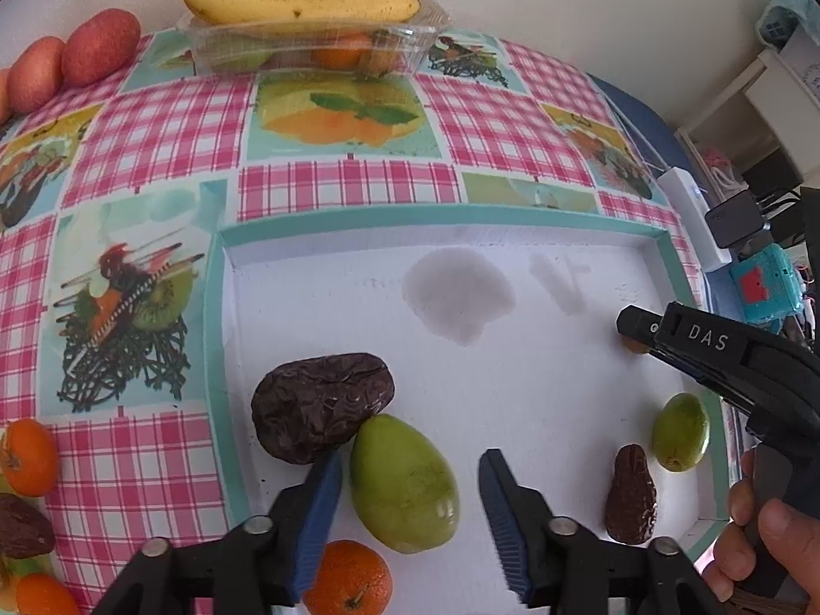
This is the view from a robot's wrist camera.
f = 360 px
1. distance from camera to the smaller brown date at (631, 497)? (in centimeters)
14.8
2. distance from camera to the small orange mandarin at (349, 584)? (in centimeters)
10.5
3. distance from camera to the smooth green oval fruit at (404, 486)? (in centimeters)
10.8
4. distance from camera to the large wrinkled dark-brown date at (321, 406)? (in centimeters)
11.5
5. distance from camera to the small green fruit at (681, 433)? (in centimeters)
16.3
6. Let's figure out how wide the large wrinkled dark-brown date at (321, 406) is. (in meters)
0.034
